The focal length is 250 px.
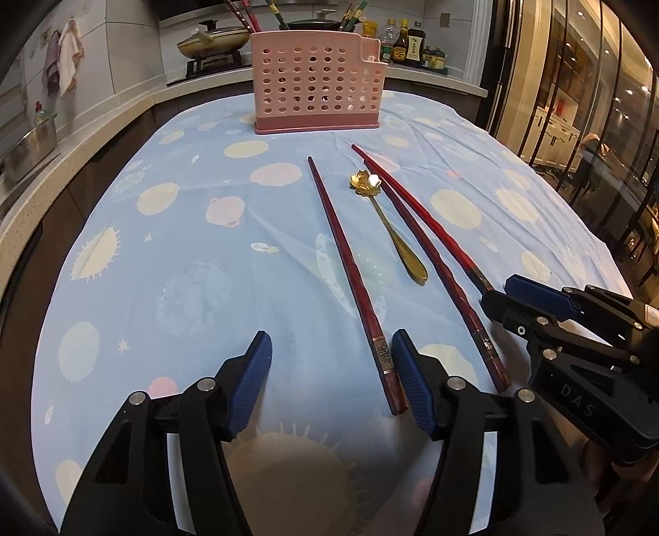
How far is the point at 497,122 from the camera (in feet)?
2.69

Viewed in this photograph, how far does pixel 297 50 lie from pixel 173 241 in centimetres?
26.1

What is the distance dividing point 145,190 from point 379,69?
13.05 inches

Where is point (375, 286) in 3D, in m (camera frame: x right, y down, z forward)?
(0.027, 0.011, 0.148)

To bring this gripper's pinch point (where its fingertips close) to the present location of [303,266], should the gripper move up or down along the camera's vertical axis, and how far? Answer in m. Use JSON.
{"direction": "up", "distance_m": 0.036}

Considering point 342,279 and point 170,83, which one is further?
point 170,83

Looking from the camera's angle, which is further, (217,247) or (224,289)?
(217,247)

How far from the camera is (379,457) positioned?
8.7 cm

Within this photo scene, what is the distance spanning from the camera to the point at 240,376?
0.265ft

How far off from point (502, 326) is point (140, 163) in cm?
43.7

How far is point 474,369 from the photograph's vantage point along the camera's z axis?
11.4 cm

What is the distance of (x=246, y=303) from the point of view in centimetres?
13.7

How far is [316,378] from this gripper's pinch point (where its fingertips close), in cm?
2.6

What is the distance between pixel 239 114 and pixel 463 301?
17.17 inches

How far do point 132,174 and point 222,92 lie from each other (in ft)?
1.87

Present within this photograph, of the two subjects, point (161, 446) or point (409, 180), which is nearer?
point (161, 446)

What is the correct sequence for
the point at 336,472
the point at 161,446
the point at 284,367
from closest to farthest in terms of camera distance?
the point at 161,446 → the point at 336,472 → the point at 284,367

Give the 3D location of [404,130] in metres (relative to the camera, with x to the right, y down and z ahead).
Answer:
(0.113, -0.208, 0.334)

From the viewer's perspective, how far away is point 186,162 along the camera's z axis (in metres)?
0.25

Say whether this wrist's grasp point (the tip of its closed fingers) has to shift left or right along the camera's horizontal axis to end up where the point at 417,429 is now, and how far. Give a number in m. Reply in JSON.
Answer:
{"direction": "right", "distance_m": 0.041}

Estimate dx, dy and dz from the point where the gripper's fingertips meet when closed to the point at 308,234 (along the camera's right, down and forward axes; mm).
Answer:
(-15, -58, 44)

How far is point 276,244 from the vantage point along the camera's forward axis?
6.58 inches

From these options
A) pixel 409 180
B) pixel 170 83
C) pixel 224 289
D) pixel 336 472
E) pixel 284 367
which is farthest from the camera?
pixel 170 83

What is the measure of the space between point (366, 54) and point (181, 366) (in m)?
0.44

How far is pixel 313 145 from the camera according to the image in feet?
0.90

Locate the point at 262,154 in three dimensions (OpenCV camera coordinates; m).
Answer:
(-0.074, -0.125, 0.254)

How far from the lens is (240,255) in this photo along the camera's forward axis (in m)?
0.16
